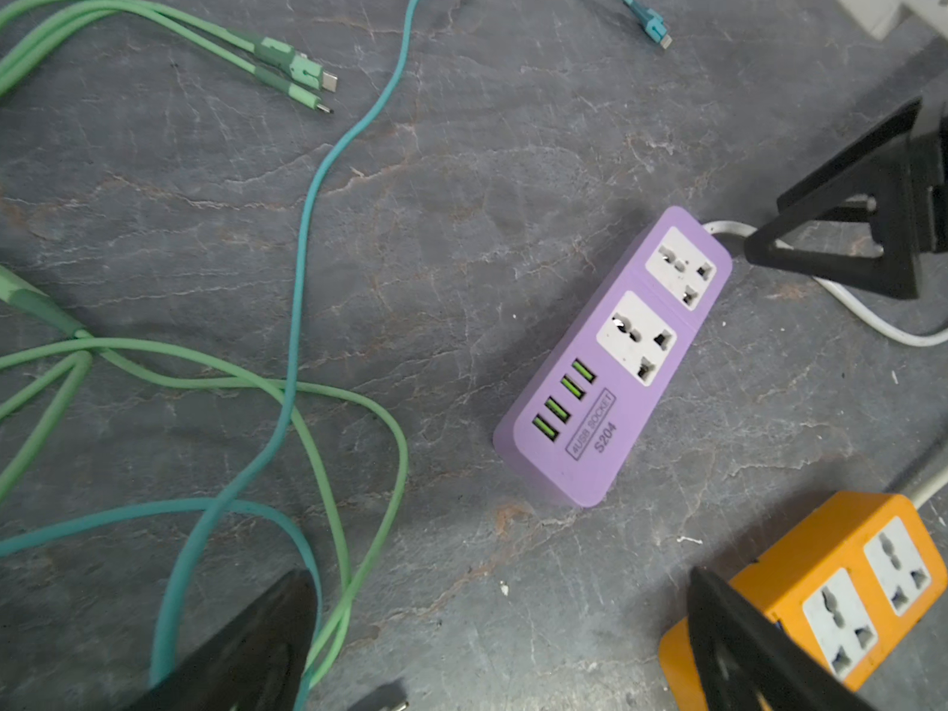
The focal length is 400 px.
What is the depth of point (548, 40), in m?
0.27
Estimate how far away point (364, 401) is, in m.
0.18
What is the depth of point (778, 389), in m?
0.25
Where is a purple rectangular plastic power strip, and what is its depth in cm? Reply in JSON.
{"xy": [552, 466], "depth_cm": 16.7}
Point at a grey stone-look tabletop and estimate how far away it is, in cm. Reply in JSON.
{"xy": [492, 178], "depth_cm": 23.0}
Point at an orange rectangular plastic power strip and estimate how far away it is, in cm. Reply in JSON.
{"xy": [803, 553], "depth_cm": 20.3}
